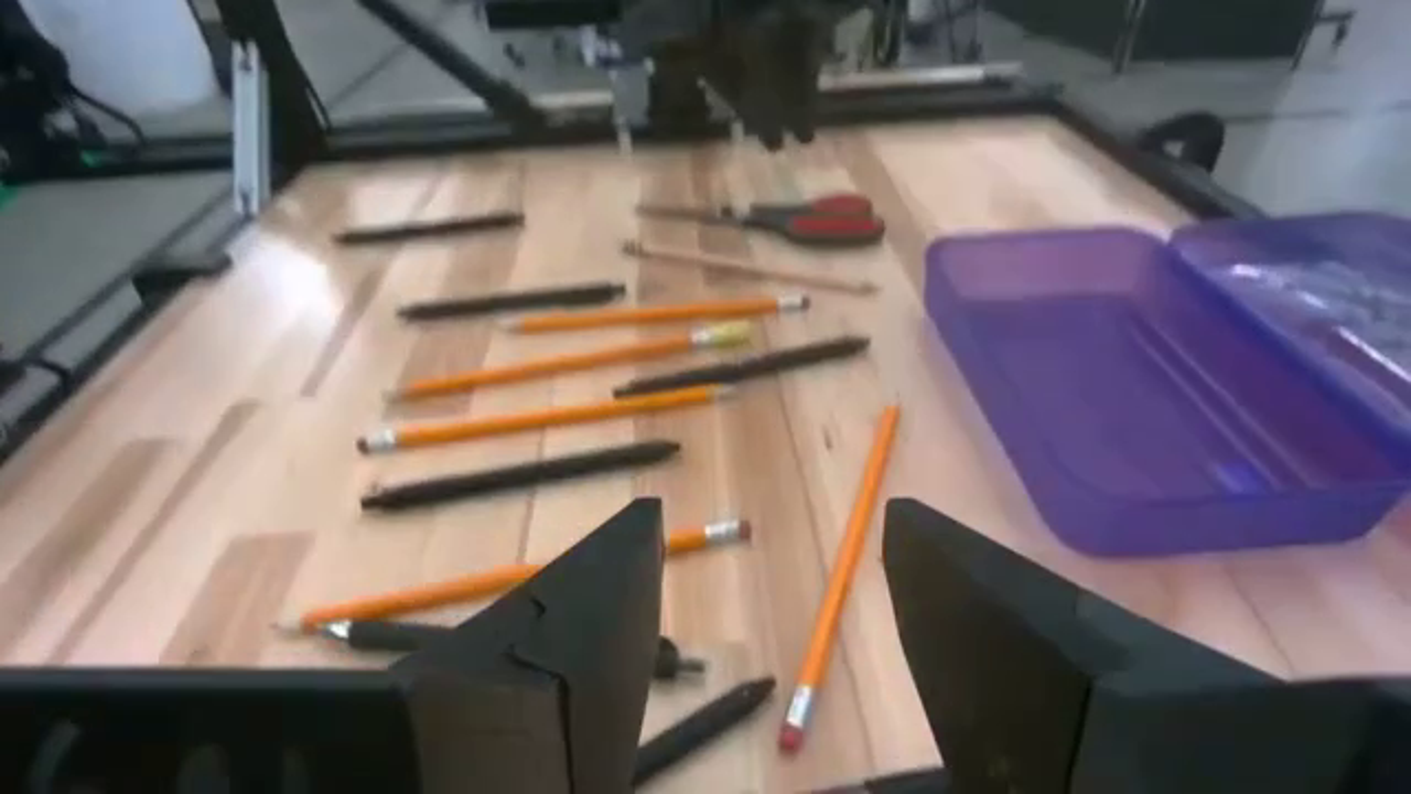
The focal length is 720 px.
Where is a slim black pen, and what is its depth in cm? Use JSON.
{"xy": [413, 495], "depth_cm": 31.5}
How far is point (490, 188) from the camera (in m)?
0.605
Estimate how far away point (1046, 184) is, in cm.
56.8
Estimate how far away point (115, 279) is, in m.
0.503
